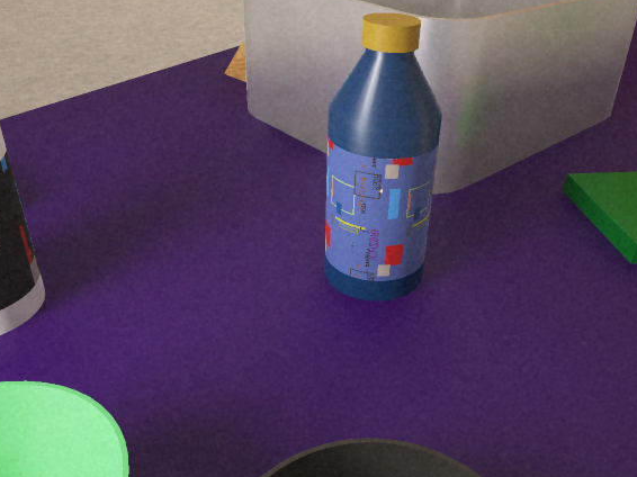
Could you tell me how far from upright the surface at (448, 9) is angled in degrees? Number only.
0
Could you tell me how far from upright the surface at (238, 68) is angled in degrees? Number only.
42
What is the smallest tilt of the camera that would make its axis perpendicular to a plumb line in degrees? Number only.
33
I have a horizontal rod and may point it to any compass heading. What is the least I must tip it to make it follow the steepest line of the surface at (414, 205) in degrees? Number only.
90
